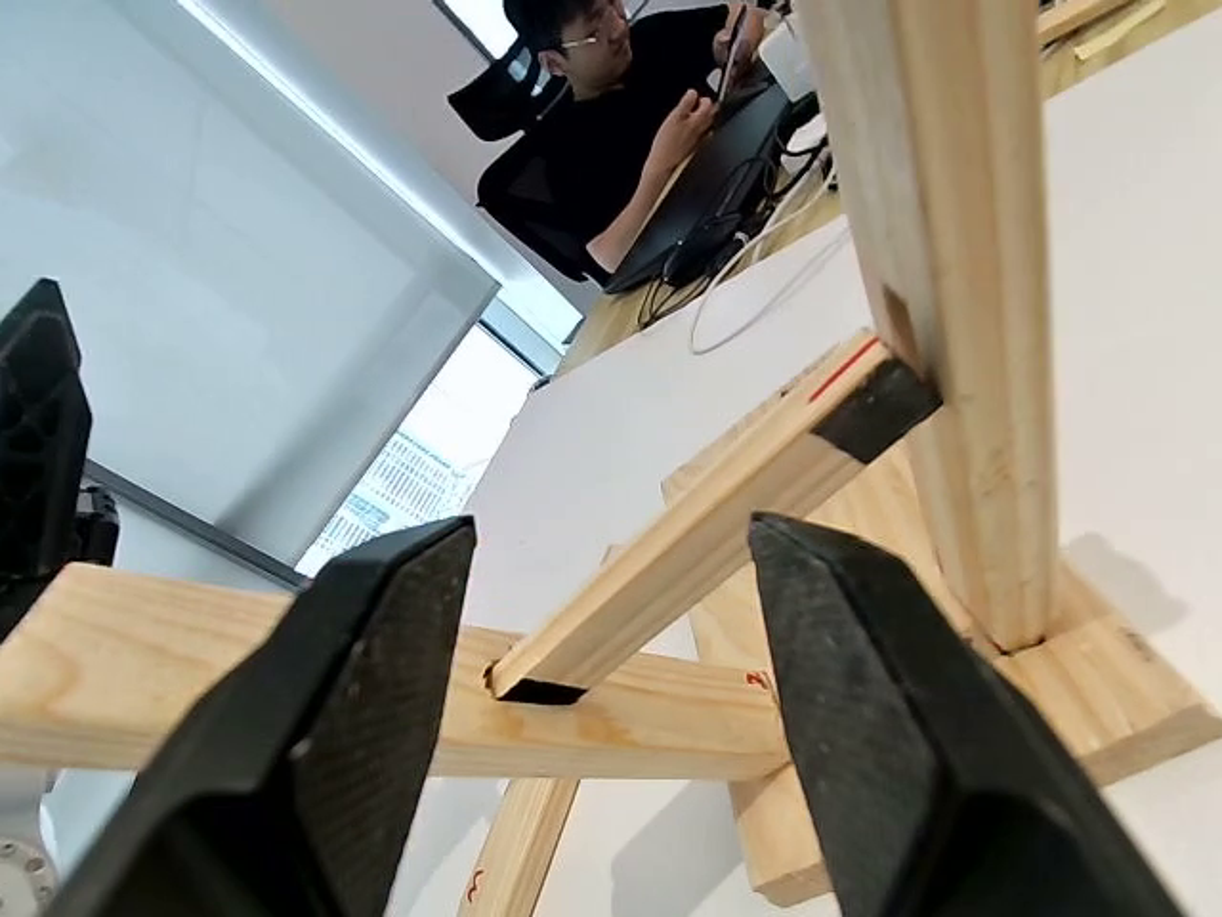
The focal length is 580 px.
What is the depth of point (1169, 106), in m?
0.29
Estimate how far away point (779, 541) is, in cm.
8.7
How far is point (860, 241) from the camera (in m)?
0.12
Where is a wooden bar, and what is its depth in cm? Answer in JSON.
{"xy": [863, 400], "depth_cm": 11.0}
